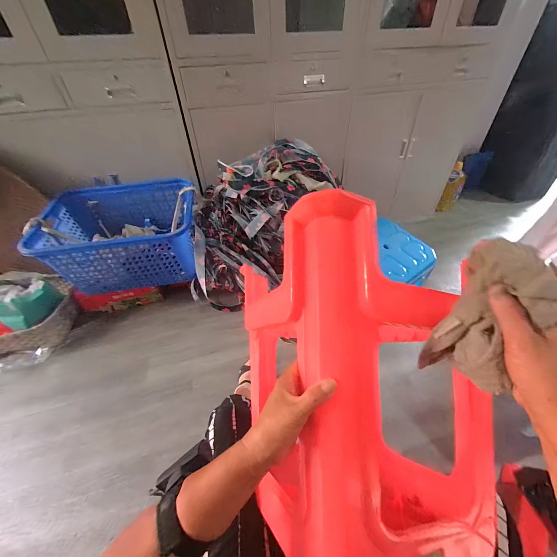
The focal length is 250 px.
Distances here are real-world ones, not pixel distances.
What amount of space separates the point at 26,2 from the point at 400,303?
1564 mm

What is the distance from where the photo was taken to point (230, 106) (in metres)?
1.175

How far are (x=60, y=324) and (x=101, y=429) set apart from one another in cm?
48.1

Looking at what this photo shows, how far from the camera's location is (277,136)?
50.97 inches

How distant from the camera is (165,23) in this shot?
0.949 m

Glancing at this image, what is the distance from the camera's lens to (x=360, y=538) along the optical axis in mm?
253

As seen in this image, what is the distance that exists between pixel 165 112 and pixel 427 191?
1853 mm

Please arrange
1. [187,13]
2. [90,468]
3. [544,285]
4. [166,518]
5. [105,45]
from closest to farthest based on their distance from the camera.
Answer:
[544,285] < [166,518] < [90,468] < [187,13] < [105,45]

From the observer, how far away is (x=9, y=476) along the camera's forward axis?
0.782 metres

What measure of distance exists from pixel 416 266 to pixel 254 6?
1.188m

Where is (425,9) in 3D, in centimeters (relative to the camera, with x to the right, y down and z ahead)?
(68.5, -125.1, 114.6)

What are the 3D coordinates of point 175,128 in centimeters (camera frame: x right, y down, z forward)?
(-59.4, -86.5, 142.0)

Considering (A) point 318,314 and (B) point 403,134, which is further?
(B) point 403,134

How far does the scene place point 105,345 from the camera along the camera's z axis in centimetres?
117.1

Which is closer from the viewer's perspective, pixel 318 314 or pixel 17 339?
pixel 318 314

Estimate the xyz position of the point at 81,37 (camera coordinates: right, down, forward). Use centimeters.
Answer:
(-80.3, -98.3, 100.5)

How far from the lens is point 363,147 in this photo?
4.797 feet

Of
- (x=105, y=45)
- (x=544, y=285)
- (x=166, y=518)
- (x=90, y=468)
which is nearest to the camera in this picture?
(x=544, y=285)

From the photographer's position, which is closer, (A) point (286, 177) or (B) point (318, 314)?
(B) point (318, 314)

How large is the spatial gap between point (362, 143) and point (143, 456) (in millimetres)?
1803

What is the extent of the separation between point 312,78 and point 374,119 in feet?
1.367

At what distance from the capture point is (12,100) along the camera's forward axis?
1.043 meters

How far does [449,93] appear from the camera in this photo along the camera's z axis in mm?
1524
